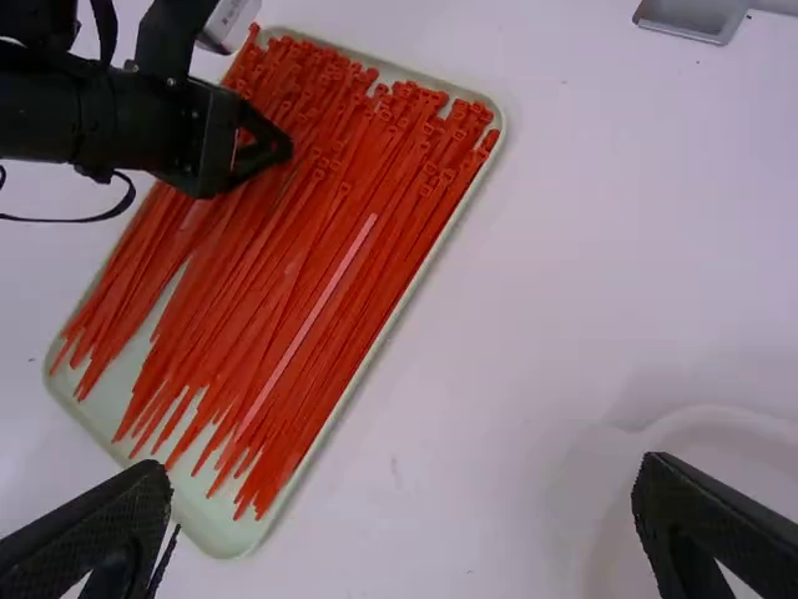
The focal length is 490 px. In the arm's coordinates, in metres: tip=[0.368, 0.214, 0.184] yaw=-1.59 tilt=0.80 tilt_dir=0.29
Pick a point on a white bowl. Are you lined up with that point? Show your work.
White bowl: at (705, 431)
Where the gripper would land if lowered straight down: (516, 462)
Offset right in the picture ≈ 0.096 m
Offset up in the picture ≈ 0.014 m
Picture right, in the arm's axes = (cos(yaw), sin(yaw)) = (cos(-1.59), sin(-1.59)) = (-0.019, -1.000)
Picture up, in the arm's axes = (-sin(yaw), cos(yaw)) = (1.000, -0.019)
Move = offset right * picture right + offset up * picture up = 0.096 * (-0.019, -1.000) + 0.014 * (1.000, -0.019) = (0.012, -0.096) m
Goal = tip + move = (0.368, 0.214) + (0.012, -0.096) = (0.380, 0.118) m
Distance to move = sqrt(0.012^2 + (-0.096)^2) = 0.097 m
Lined up (within 0.02 m)? 0.097 >= 0.02, so no
